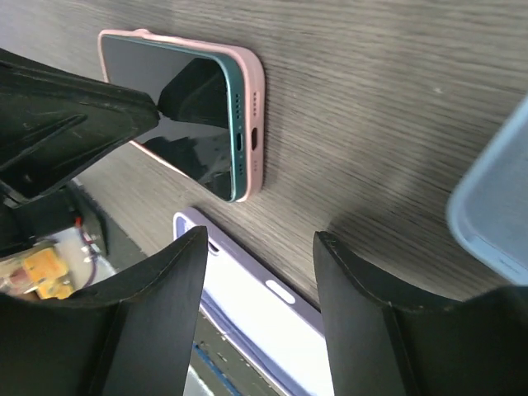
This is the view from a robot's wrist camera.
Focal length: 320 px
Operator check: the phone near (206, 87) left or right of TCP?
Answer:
left
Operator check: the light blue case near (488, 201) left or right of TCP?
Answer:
right
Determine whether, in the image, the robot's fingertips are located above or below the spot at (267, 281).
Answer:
above
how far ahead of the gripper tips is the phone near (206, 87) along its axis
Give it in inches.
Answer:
roughly 2.0 inches
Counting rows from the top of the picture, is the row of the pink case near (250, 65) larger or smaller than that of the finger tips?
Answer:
smaller
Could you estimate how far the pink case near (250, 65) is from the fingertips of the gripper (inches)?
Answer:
roughly 3.0 inches
